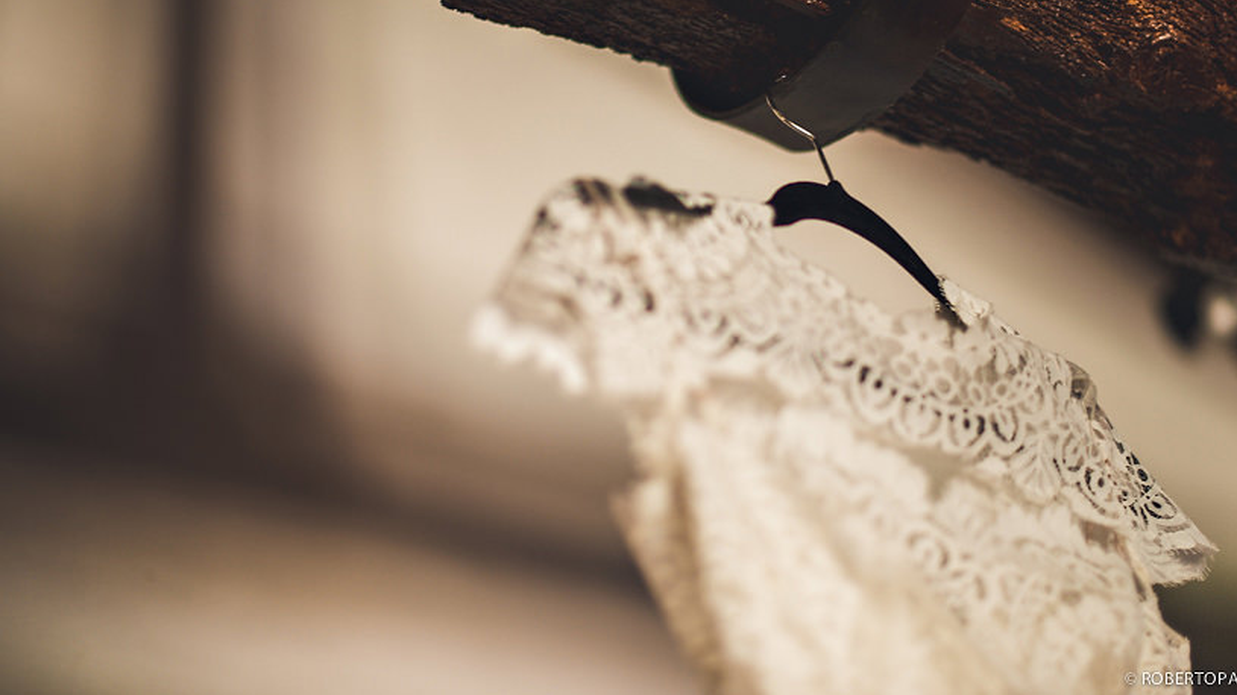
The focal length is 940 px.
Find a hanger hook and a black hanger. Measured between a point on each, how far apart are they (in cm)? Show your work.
Hanger hook: at (802, 134), depth ≈ 51.1 cm
Black hanger: at (849, 217), depth ≈ 50.0 cm
Difference in the image plane ≈ 5.1 cm
Depth difference = 51.1 - 50.0 = 1.1 cm
Distance = √(difference in the image plane² + depth difference²) = √(5.1² + 1.1²) = 5.2 cm
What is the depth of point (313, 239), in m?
0.714
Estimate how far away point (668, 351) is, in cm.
40.6
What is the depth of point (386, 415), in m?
0.695
